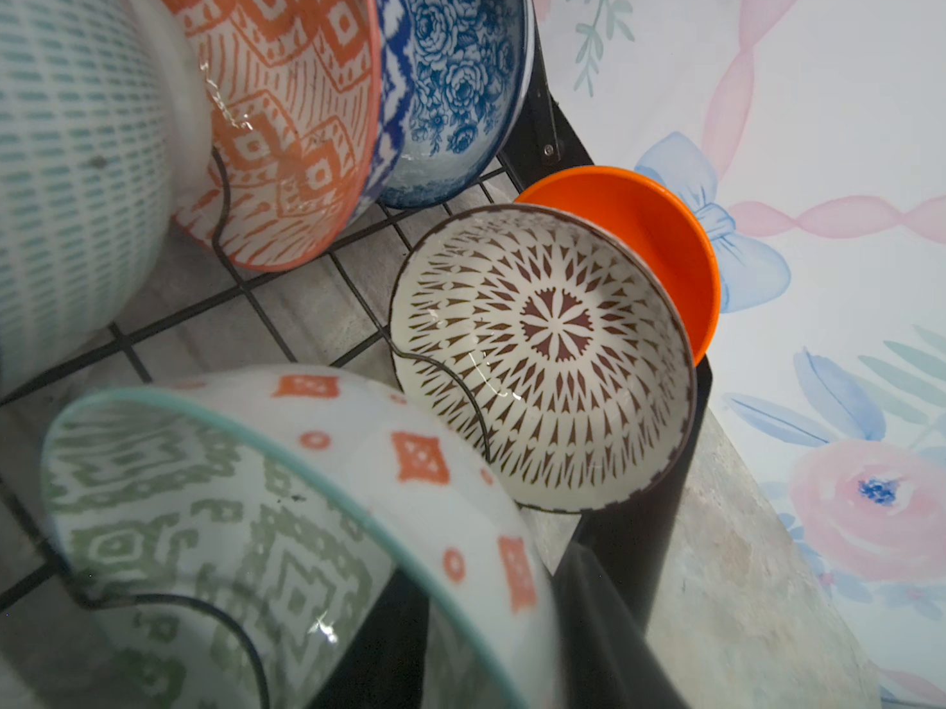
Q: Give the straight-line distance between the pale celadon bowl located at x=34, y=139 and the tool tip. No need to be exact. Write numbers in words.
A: One hundred five millimetres
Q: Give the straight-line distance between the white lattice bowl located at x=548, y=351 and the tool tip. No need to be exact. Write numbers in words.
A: One hundred thirteen millimetres
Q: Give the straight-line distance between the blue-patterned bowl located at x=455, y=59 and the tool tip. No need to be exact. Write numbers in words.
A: Two hundred millimetres
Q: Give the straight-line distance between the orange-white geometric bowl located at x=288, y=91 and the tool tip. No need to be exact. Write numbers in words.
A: One hundred seventy millimetres
